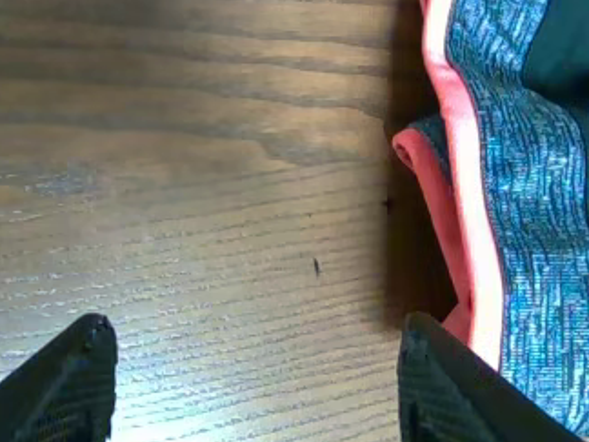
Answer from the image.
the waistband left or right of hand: Right.
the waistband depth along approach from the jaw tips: 0.099 m.
